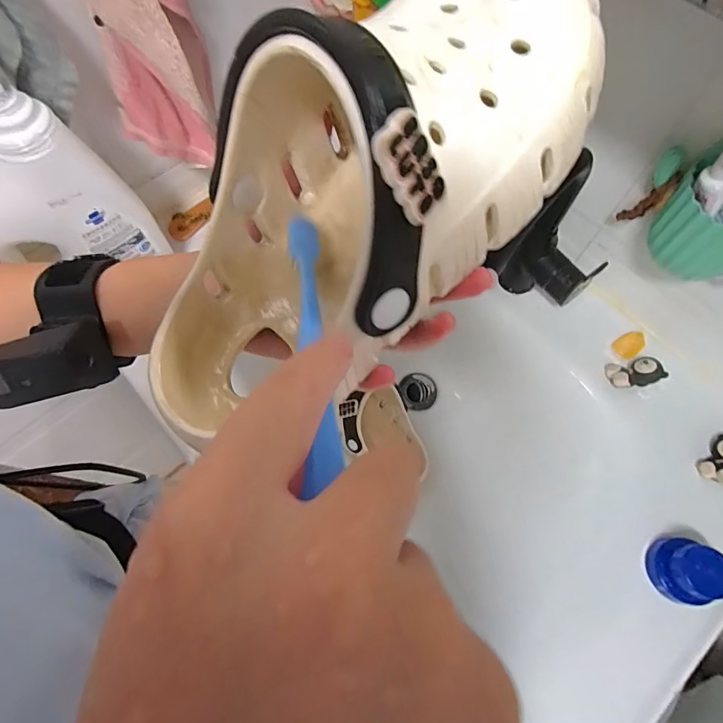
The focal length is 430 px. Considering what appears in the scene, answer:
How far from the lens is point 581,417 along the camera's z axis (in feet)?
1.858

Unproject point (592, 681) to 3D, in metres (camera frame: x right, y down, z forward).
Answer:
(0.237, 0.328, 0.445)

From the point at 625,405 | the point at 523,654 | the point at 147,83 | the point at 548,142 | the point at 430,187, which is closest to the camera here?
the point at 430,187

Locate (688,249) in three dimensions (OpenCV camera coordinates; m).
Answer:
(0.289, -0.099, 0.385)

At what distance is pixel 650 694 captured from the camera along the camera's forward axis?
0.418 meters

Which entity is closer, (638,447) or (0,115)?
(0,115)

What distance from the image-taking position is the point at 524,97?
15.6cm

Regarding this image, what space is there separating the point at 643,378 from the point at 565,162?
1.420ft

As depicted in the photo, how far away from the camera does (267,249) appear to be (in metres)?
0.214

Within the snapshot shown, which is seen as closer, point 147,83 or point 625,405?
point 147,83

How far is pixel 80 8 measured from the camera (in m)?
0.407

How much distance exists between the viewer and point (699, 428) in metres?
0.504

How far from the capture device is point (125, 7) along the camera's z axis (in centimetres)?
38.3

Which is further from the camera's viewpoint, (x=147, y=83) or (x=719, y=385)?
(x=719, y=385)

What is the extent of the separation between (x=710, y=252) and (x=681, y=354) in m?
0.181

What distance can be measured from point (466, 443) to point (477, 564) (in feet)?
0.522

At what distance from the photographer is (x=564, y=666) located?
0.467 meters

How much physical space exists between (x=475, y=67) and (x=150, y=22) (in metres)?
0.392

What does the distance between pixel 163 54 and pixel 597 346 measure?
581mm

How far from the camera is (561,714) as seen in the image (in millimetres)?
437

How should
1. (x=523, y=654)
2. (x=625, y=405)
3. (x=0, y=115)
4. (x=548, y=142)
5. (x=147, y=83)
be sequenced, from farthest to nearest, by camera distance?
(x=625, y=405)
(x=523, y=654)
(x=147, y=83)
(x=0, y=115)
(x=548, y=142)

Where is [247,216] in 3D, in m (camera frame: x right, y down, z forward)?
(-0.051, -0.065, 0.194)

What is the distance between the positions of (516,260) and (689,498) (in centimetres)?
33.8
